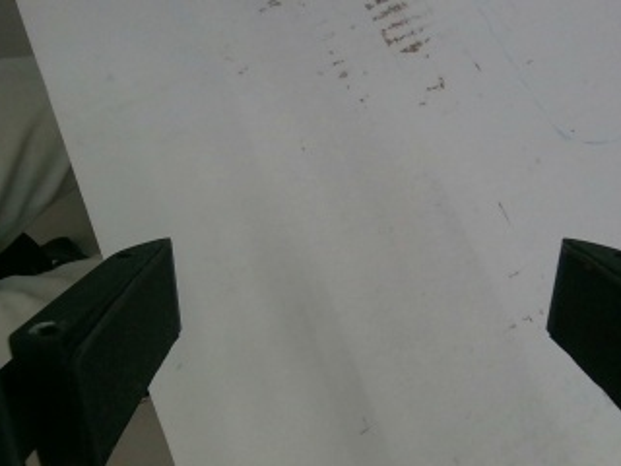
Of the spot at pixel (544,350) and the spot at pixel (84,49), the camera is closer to the spot at pixel (544,350).
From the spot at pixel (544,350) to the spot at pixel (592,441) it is 0.06 m.
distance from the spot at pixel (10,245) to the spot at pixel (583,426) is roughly 0.56 m
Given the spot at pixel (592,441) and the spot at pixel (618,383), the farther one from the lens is the spot at pixel (592,441).
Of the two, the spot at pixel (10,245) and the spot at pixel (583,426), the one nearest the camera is the spot at pixel (583,426).
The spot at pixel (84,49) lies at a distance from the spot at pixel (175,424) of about 0.25 m.
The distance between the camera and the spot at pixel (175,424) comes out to 0.23 m.
